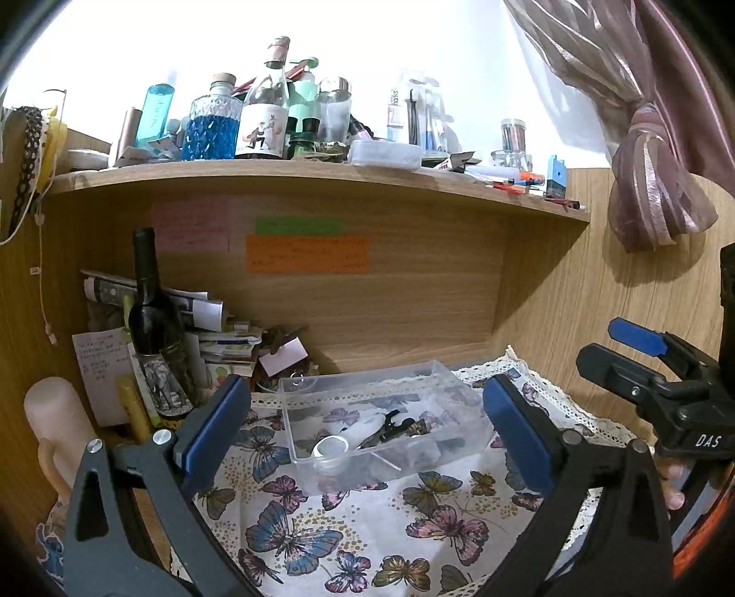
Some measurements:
- the wooden shelf seen at (322, 174) distance from viewpoint: 9.1 in
- the wooden shelf seen at (322, 174) to the dark wine bottle seen at (152, 317) straight line: 9.3 in
- true distance the butterfly cloth seen at (368, 519) to the round cap seen at (332, 447): 3.8 in
- the butterfly cloth seen at (368, 519) distance from viewpoint: 9.2 in
- real distance the point at (573, 161) to the point at (436, 135): 11.4 in
- closest to lens, the point at (436, 135) or the dark wine bottle seen at (152, 317): The dark wine bottle seen at (152, 317)
- the point at (330, 531) z-depth: 8.4 in
- camera proximity the round cap seen at (332, 447) vs the point at (271, 270): The round cap seen at (332, 447)
